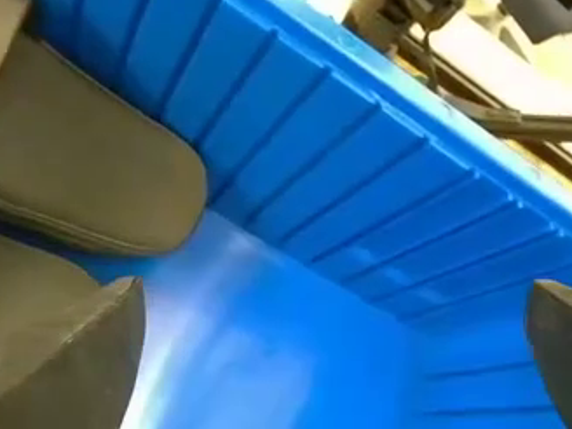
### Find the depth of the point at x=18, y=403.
6.5 cm

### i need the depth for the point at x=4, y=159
27.7 cm

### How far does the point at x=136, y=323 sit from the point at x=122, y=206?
22.3 cm

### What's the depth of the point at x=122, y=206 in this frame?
31.4 cm

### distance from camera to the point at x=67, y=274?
31.8 cm

